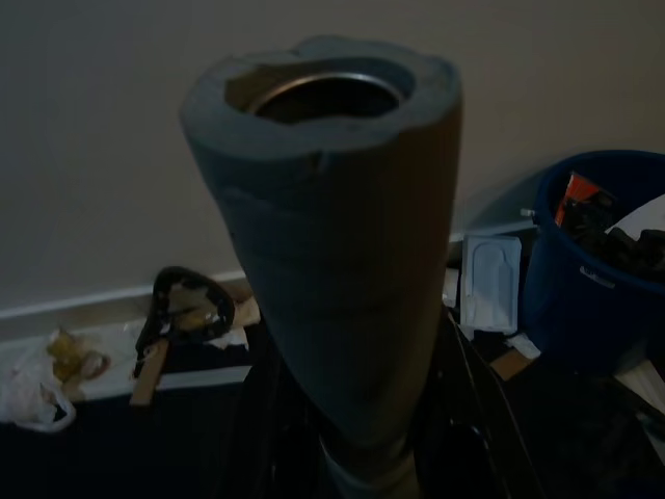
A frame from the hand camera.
The photo places the spot at 471,362 at a depth of 7.0 cm.
The spot at 589,240 appears at a camera distance of 52.6 cm.
The direct distance between the spot at 590,280 and the spot at 610,373 works out to 24.0 cm.
From where the picture was taken, the spot at 610,373 is about 63.7 cm away.
Looking at the spot at 541,238 and the spot at 154,351, the one further back is the spot at 154,351.
The segment joining the spot at 550,233 and the spot at 471,362 has a length of 52.0 cm.
The spot at 589,240 and the spot at 541,238 sit about 5.7 cm from each other.
